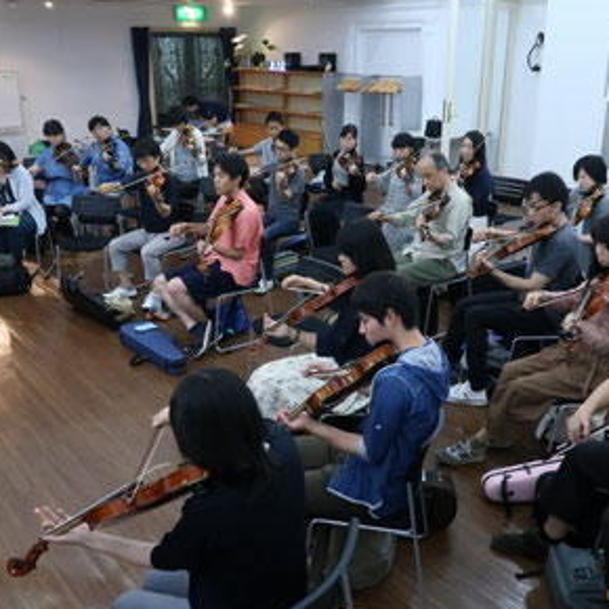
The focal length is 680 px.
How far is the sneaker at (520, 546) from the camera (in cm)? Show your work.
Edge pixels: (491, 537), (549, 547)
Actual span across the view ≈ 23.1 cm
Span in the image = √((549 - 491)² + (547 - 537)²) = 59 px
Depth = focal length · actual span / span in the image = 680 · 23.1 / 59 = 266.2 cm
